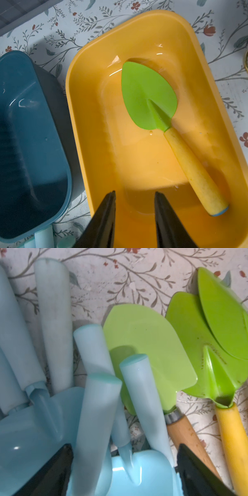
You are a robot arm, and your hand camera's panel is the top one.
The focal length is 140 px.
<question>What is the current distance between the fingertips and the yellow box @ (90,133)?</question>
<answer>Approximately 0.123m</answer>
